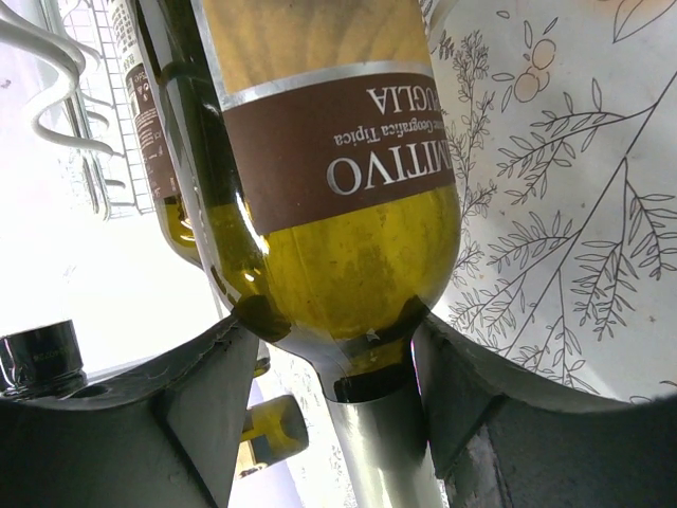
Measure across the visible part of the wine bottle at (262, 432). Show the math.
Real size ≈ 7.2 cm
Opposite edges: (252, 406), (275, 463)
Size in pixels = √((275 − 252)² + (463 − 406)²) = 61 px
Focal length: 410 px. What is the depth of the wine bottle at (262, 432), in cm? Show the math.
Distance = focal length × real size ÷ size in pixels = 410 × 7.2 ÷ 61 = 48.4 cm
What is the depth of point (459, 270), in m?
0.181
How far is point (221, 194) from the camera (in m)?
0.095
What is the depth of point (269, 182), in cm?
8.9
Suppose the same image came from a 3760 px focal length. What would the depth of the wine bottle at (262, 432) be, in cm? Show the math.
Distance = focal length × real size ÷ size in pixels = 3760 × 7.2 ÷ 61 = 443.8 cm
